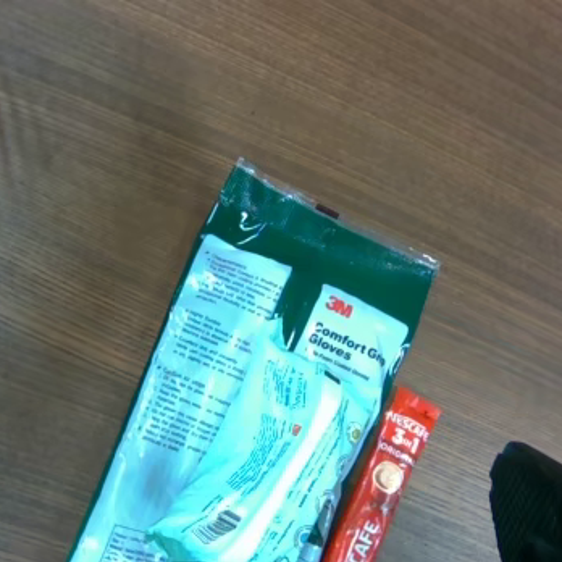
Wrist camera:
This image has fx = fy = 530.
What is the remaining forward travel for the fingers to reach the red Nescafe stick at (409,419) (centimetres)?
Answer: 16.9
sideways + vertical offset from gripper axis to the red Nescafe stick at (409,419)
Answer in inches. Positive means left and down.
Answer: [-4.3, 5.0]
